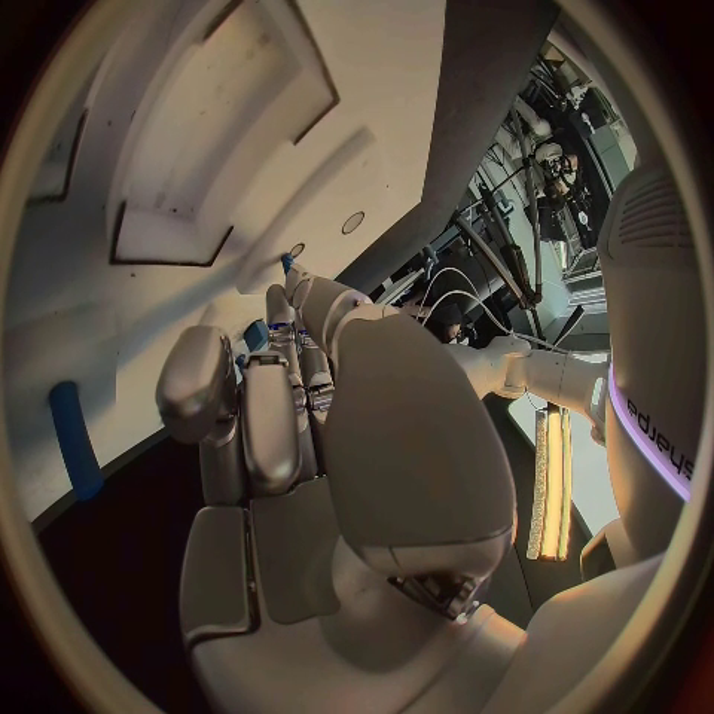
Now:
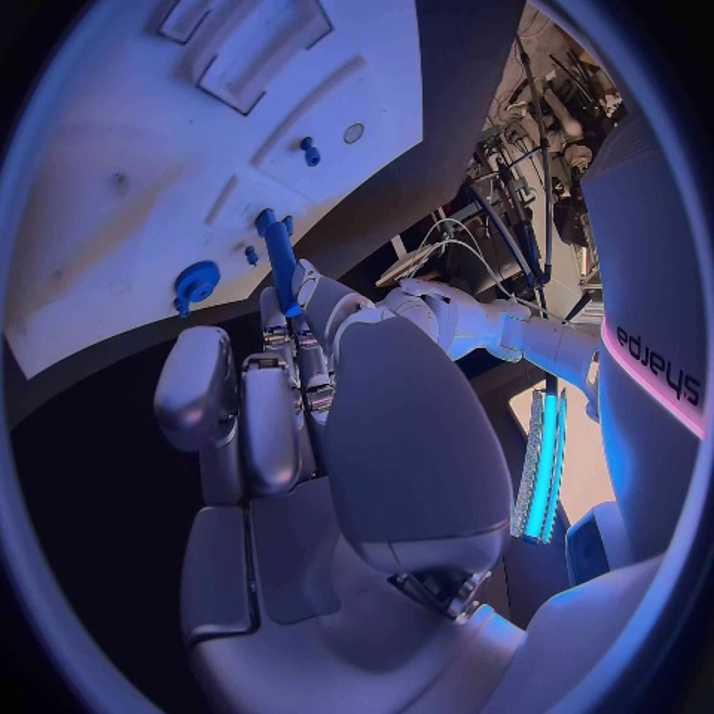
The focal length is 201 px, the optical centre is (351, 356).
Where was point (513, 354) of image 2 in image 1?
[518, 391]
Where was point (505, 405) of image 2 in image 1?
[503, 413]
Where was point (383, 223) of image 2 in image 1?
[374, 277]
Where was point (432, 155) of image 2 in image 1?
[426, 209]
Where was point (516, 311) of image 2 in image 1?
[517, 349]
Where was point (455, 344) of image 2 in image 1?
hidden
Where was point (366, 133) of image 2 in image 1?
[366, 216]
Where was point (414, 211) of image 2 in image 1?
[404, 257]
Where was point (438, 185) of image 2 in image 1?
[428, 230]
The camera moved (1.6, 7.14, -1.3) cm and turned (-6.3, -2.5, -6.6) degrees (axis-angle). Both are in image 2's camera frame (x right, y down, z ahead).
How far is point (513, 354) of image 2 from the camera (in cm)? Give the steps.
In image 1: (518, 391)
Lens distortion: too large to triangulate
Depth ≈ 33.7 cm
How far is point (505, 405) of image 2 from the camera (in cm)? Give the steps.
In image 1: (503, 413)
Lens distortion: too large to triangulate
Depth ≈ 200.8 cm
